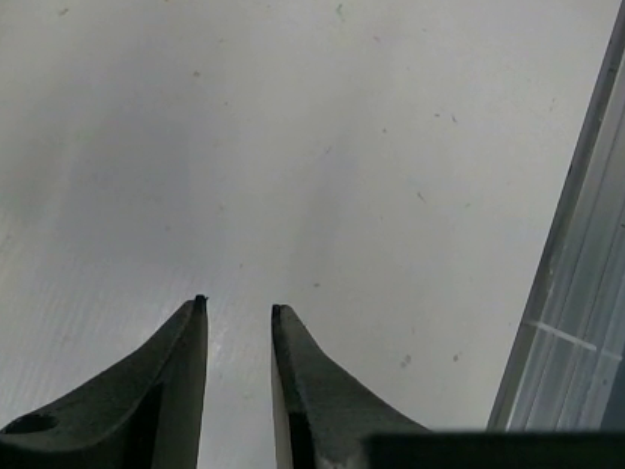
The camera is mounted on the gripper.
Looking at this photo, is the spot at (189, 355) farther from the camera than the spot at (145, 451)? Reply YES or NO.
=> YES.
Find the depth of the spot at (83, 444). Report lengths in inches. Roughly is fine. Just the number.
=> 2
From where this photo was taken, how far away is the spot at (536, 324) in inches? Roughly is fine. Just the number.
=> 17
From this vantage point, how far off is the spot at (541, 106) in inches? Roughly is fine. Just the number.
=> 18
What's the camera's distance to the spot at (261, 35) in inches? Roughly is fine. Just the number.
=> 14
For this image, determine the depth of the spot at (115, 424). Report lengths in inches. Roughly is fine. Just the number.
=> 3
In three-dimensional space, how far apart are the spot at (83, 444) and the spot at (261, 35) in inches? Roughly is fine. Just the number.
=> 13
